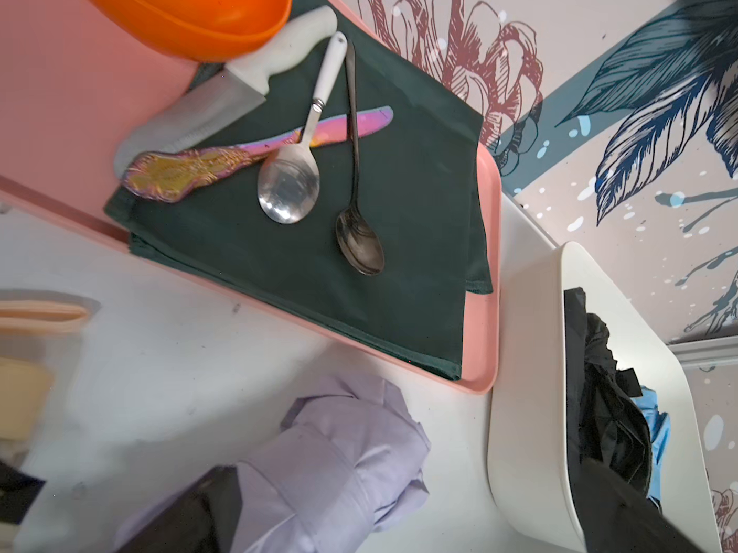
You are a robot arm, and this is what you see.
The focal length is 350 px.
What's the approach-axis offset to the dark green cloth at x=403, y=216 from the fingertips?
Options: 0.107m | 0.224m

0.224m

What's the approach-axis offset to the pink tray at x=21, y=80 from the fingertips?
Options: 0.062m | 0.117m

0.117m

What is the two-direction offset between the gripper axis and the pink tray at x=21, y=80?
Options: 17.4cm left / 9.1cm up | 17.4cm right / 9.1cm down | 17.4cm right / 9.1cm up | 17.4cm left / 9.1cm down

17.4cm left / 9.1cm up

